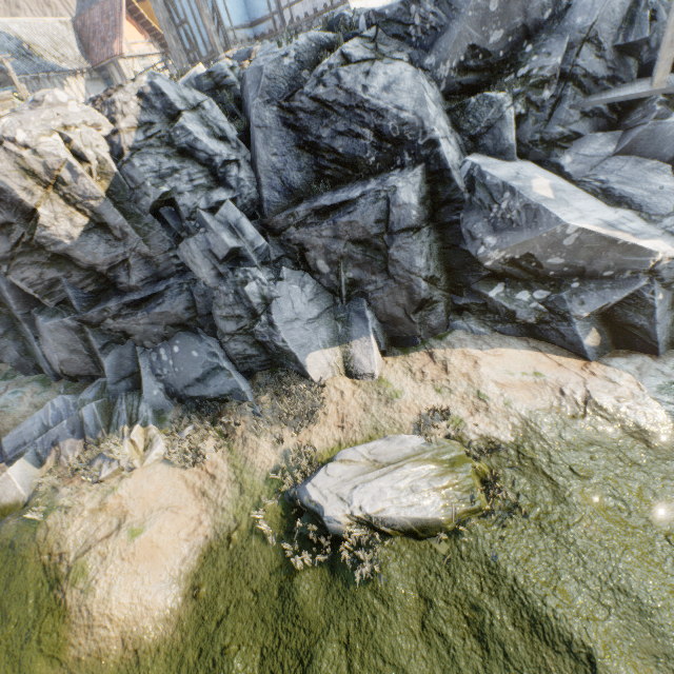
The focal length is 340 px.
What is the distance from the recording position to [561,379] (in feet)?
28.5

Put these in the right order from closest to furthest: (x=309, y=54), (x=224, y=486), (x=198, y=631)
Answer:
(x=198, y=631)
(x=224, y=486)
(x=309, y=54)

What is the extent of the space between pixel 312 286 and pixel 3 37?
26338mm

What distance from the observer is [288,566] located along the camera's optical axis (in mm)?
6789

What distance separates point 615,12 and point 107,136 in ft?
43.4

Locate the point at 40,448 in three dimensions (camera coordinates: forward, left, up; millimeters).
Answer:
(9602, 8446, -3166)

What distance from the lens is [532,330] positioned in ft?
33.3

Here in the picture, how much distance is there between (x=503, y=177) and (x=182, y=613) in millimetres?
11959

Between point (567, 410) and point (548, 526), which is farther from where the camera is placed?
point (567, 410)

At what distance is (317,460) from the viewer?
27.1 ft

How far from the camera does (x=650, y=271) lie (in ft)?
29.1

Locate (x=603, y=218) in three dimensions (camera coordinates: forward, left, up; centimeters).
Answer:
(860, -681, 302)

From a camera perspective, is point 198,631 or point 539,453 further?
point 539,453

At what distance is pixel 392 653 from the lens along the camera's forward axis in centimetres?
557

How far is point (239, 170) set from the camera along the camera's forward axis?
9.16 m

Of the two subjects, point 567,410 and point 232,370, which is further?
point 232,370

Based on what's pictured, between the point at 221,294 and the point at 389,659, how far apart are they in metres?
8.49

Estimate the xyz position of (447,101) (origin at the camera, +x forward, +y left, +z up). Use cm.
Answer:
(923, -301, 644)

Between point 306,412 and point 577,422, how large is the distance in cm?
661

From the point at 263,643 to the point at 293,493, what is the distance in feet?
8.37

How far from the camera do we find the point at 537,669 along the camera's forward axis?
5195 mm

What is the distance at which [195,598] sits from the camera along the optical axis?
21.9ft

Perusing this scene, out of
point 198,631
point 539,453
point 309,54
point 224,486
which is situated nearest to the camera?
point 198,631
